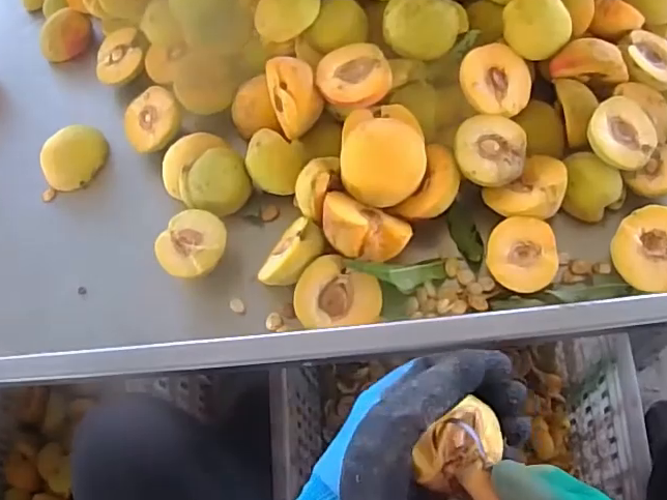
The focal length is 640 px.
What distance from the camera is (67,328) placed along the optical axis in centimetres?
53.4

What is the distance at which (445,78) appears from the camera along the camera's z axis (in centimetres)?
52.4

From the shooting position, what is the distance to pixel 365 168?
0.498 metres

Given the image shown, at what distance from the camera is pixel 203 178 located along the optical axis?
53.4 cm

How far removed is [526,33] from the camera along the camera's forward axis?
49.3 centimetres

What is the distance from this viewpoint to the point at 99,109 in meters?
0.660

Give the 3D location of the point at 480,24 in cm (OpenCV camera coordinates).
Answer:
(12.8, -20.2, 53.3)

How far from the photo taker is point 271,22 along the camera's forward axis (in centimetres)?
52.2

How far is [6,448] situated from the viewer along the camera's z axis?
826 millimetres

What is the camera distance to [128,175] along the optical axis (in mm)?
612
